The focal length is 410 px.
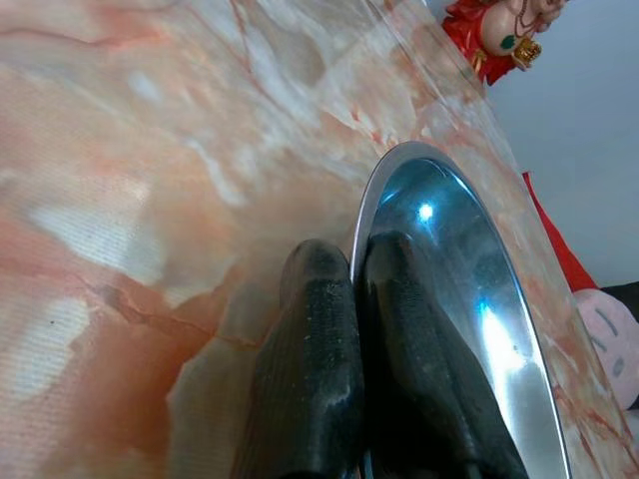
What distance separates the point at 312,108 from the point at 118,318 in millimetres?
174

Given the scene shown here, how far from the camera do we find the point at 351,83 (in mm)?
307

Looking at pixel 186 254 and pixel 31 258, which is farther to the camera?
pixel 186 254

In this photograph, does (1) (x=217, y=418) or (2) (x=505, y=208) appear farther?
(2) (x=505, y=208)

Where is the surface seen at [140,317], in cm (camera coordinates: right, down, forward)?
(-5.1, 2.2, 11.0)

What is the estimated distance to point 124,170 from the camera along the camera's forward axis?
129 millimetres

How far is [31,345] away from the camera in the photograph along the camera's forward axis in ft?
0.30

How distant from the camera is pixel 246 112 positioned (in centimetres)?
19.1

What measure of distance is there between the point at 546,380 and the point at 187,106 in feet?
0.75

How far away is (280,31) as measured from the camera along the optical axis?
26.1cm

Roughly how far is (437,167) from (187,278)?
11.7cm

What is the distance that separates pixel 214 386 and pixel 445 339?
0.08 metres

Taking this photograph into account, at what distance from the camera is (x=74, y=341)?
97mm

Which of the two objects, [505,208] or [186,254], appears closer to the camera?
[186,254]

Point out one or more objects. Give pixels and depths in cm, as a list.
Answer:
- plate (459,299): 22.2 cm

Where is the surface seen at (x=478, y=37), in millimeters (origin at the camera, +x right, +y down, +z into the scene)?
(416, -544, 1069)

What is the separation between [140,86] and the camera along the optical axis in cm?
15.1

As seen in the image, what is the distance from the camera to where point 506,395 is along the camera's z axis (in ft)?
0.71
